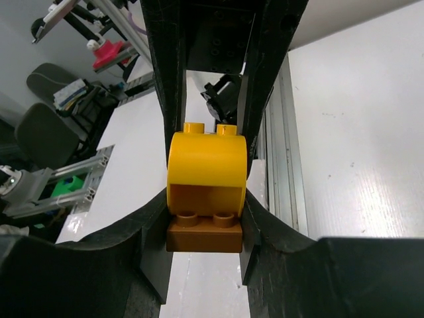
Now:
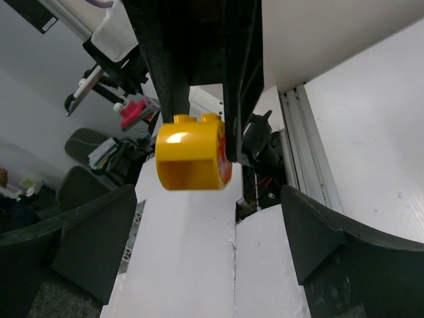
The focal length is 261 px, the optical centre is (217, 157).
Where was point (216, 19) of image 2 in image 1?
moved
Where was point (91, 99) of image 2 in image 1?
[61, 30]
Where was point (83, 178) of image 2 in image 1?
[47, 117]
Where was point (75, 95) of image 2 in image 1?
[45, 20]
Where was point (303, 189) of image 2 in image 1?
[270, 153]
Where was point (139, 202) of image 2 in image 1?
[107, 146]
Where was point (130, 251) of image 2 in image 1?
[94, 192]
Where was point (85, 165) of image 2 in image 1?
[49, 104]
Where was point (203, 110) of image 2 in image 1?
hidden
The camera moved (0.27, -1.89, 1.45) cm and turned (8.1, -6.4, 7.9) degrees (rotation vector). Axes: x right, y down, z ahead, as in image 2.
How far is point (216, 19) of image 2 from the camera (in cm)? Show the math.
Same point in image 1: it moved, so can't triangulate
Estimated depth ≈ 15.6 cm
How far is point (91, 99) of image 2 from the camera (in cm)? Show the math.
Same point in image 1: (61, 30)
Lens distortion: small
With the camera's turn undone = (61, 30) rotated by (-8.1, 6.4, -7.9) degrees = (93, 97)
Shift in x = 93 − 91 = 2 px, too small to triangulate
Estimated depth ≈ 245.6 cm
